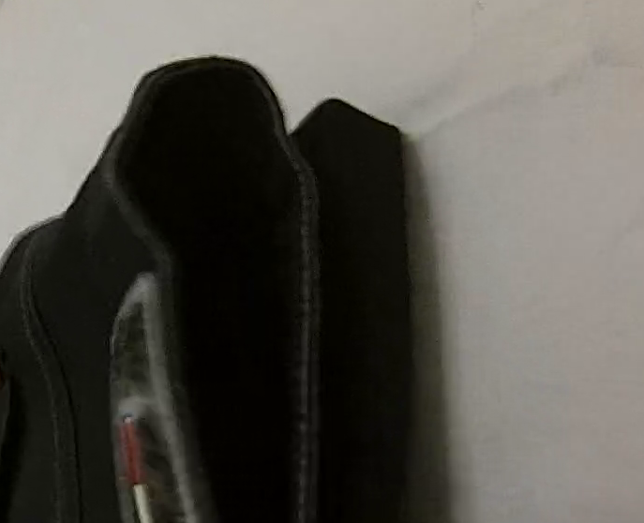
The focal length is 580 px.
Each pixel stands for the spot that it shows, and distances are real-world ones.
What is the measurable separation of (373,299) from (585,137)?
64mm

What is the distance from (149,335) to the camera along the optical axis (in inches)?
3.46

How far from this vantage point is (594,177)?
0.117 meters

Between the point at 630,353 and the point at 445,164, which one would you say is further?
the point at 445,164

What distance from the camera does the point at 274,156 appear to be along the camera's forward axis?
0.372 feet

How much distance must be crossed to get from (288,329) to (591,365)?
0.194 feet

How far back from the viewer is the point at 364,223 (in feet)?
0.420

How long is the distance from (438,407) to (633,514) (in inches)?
1.86

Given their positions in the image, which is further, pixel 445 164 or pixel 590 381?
pixel 445 164

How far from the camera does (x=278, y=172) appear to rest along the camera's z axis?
0.114 meters

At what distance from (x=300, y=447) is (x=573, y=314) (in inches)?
2.40

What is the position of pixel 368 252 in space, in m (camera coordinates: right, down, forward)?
(0.010, -0.002, 0.125)

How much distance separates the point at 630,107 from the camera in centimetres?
11.8

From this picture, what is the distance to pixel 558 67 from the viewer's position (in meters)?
0.134

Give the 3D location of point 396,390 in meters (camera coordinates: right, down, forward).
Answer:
(0.015, 0.025, 0.112)

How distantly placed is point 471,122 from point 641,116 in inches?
1.75

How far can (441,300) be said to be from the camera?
129 millimetres

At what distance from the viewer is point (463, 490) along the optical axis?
0.351 feet

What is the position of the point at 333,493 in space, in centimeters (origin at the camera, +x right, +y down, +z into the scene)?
(0.3, 4.1, 9.7)
